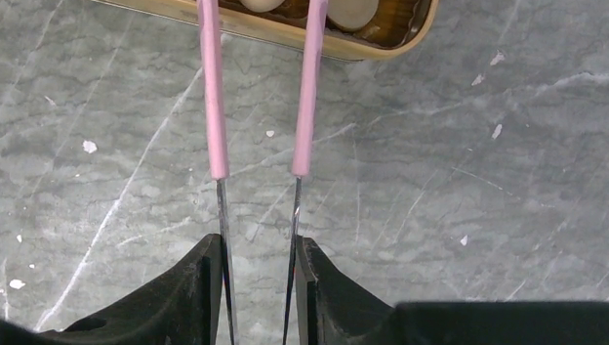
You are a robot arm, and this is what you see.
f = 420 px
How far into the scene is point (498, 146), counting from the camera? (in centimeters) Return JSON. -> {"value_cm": 25}
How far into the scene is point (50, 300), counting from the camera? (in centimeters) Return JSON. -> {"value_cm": 24}
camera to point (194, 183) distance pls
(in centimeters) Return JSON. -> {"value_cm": 23}
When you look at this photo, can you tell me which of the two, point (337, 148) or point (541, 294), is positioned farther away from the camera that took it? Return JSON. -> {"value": "point (541, 294)"}
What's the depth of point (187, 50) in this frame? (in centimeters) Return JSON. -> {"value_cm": 22}
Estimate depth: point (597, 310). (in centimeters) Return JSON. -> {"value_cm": 4}
